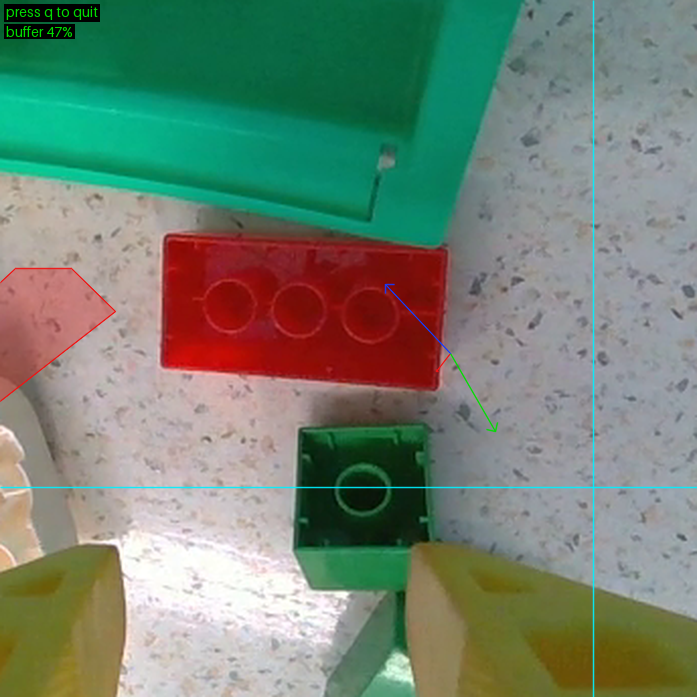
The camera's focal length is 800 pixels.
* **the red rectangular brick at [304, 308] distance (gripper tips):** 93 mm
